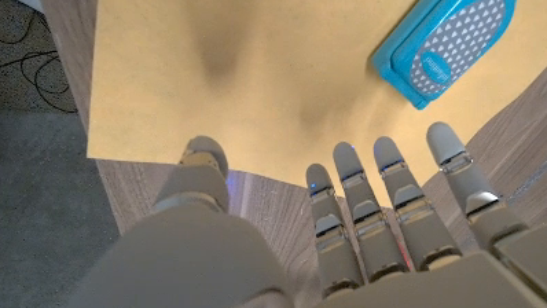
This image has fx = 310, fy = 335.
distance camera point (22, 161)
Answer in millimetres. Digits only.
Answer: 1054
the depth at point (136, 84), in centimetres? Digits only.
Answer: 21.3
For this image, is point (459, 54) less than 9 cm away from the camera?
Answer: no
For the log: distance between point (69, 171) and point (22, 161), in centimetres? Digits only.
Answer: 12.3
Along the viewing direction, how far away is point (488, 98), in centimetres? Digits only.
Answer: 24.9
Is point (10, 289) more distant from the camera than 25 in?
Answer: yes
